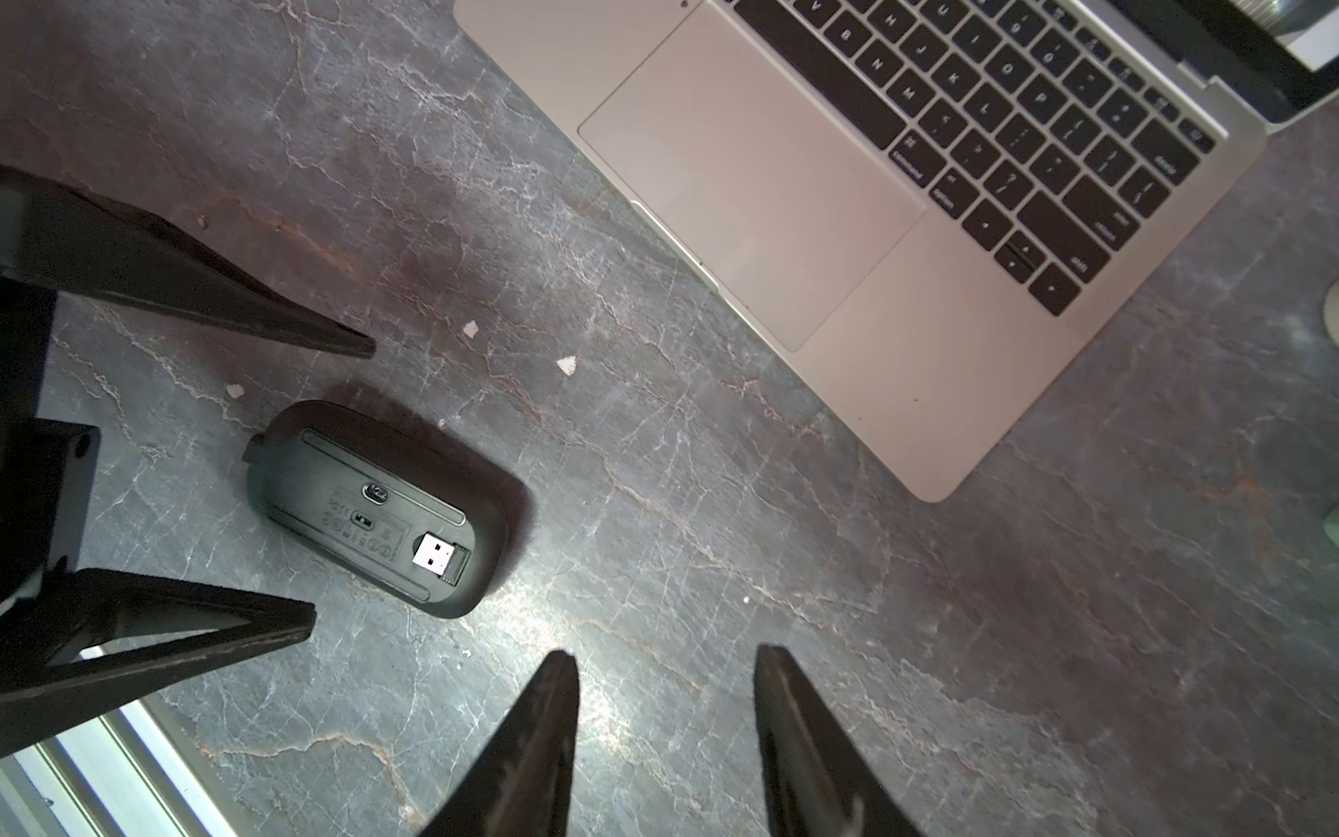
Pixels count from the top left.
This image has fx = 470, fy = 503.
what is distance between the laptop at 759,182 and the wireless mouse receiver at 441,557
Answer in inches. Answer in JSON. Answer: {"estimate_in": 7.9}
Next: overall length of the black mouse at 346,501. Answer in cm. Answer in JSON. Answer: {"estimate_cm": 11.2}
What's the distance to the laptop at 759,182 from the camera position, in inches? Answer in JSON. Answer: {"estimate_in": 8.3}
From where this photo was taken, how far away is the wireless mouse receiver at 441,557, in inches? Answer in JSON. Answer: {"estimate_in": 7.4}
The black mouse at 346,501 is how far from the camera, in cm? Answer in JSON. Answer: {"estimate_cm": 19.0}
